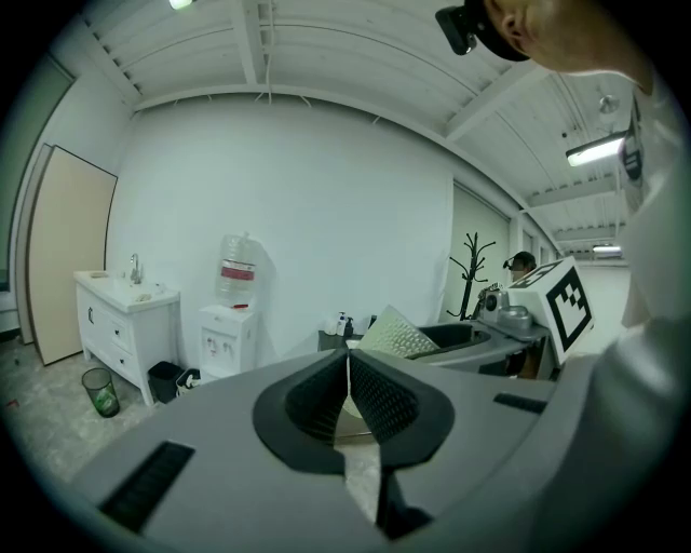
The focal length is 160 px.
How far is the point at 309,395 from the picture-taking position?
2.57 inches

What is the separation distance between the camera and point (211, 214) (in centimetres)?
96.4

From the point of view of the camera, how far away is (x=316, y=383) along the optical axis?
0.237 ft

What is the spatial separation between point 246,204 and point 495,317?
1.36 metres

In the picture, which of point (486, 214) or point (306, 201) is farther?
point (486, 214)

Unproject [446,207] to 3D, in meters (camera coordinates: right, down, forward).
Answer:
(0.967, -0.650, 1.364)

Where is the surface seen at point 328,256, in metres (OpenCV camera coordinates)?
(-0.125, -0.133, 1.153)

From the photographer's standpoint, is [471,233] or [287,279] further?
[471,233]

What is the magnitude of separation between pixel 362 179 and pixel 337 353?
1.36 metres

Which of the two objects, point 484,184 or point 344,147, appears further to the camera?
point 484,184

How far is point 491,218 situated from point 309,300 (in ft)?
8.22

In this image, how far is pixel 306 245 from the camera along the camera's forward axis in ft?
3.67

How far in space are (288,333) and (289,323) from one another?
7.6cm

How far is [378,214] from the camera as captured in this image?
1.22 m

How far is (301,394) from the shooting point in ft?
0.20

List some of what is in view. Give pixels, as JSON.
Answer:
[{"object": "white water dispenser", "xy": [229, 337]}]

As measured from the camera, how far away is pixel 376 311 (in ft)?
4.08

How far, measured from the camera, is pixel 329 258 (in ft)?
3.79
